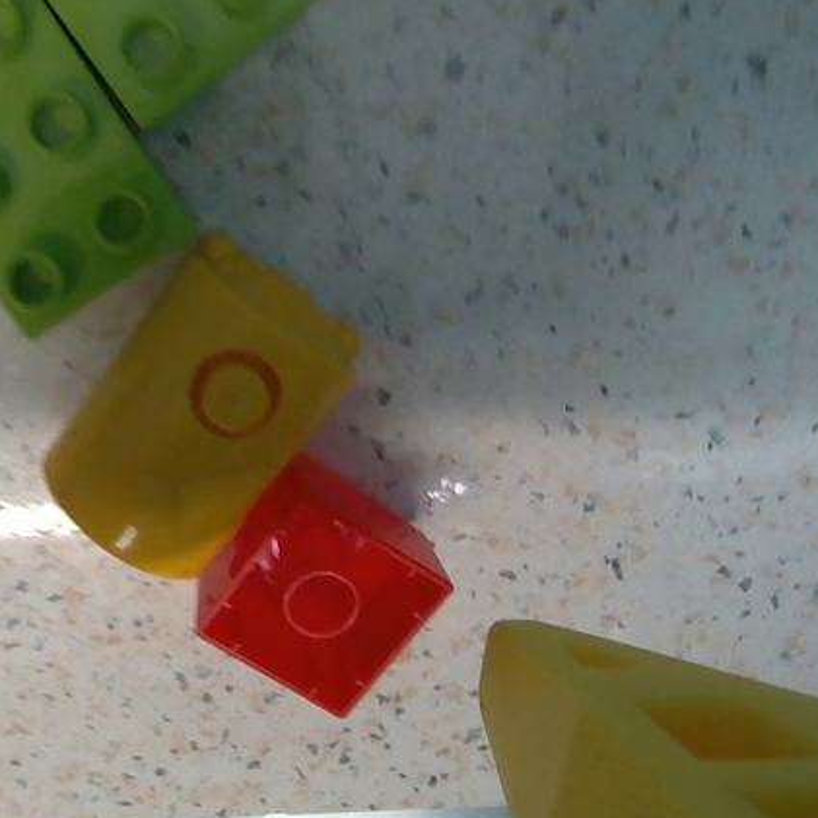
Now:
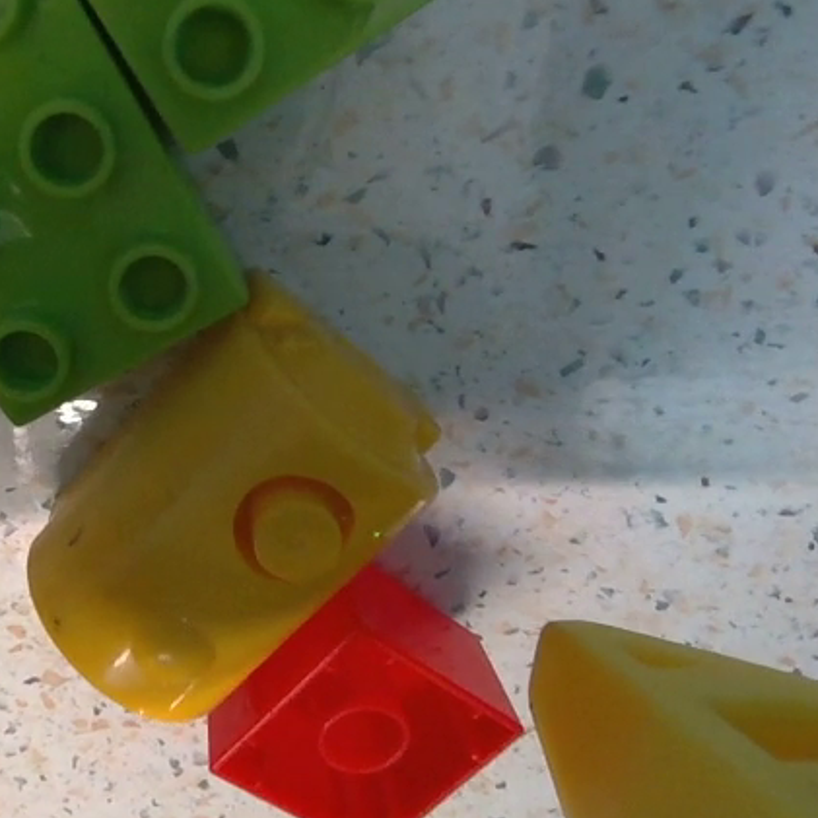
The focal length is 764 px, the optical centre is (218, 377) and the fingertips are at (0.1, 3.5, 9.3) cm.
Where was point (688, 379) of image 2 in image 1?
[572, 300]
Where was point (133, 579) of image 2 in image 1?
[118, 451]
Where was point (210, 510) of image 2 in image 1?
[170, 385]
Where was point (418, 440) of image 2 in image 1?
[339, 339]
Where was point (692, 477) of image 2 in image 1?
[592, 385]
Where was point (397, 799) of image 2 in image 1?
[356, 660]
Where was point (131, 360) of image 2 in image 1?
[111, 281]
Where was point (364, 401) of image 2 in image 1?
[287, 303]
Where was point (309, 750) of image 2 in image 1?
[278, 615]
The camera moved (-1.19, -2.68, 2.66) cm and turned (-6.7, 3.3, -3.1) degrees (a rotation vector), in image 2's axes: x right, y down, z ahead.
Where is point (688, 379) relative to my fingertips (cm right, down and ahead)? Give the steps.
Match in image 1: (572, 300)
Lens distortion: small
Corrected for the turn = (572, 300) rotated by (6.7, -3.3, 3.1) degrees = (531, 229)
Disparity in x = 531 - 688 = -157 px
Pixels from centre = 531 - 218 = 313 px
Depth = (focal length * move right - pixels from centre * move ahead) / disparity = (764 * (-1.19) - 313 * 2.66) / (-157) = (-909.16 - 832.58) / (-157) = -1741.74 / (-157) = 11.1 cm
Right of the camera = (x - centre x) * depth / focal length = (688 - 218) * 11.1 / 764 = 6.8 cm
Down from the camera = (y - centre y) * depth / focal length = (379 - 377) * 11.1 / 764 = 0.0 cm
Offset = (right, down, depth) - fingertips = (6.8, 0.0, 11.1) - (0.1, 3.5, 9.3) = (6.7, -3.5, 1.8) cm
Would closing now pinch that exact spot? no
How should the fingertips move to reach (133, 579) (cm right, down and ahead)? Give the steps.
Match in image 1: (118, 451)
Lens distortion: small
Corrected for the turn = (118, 451) rotated by (6.7, -3.3, 3.1) degrees = (72, 355)
Disparity in y = 355 - 579 = -224 px
Pixels from centre = 355 - 377 = -22 px
Depth = (focal length * move down - pixels from centre * move ahead) / disparity = (764 * (-2.68) - (-22) * 2.66) / (-224) = (-2047.52 - (-58.52)) / (-224) = -1989 / (-224) = 8.9 cm
Right of the camera = (x - centre x) * depth / focal length = (133 - 218) * 8.9 / 764 = -1.0 cm
Down from the camera = (y - centre y) * depth / focal length = (579 - 377) * 8.9 / 764 = 2.4 cm
Offset = (right, down, depth) - fingertips = (-1.0, 2.4, 8.9) - (0.1, 3.5, 9.3) = (-1.1, -1.1, -0.4) cm
Would closing now pinch that exact spot? maybe
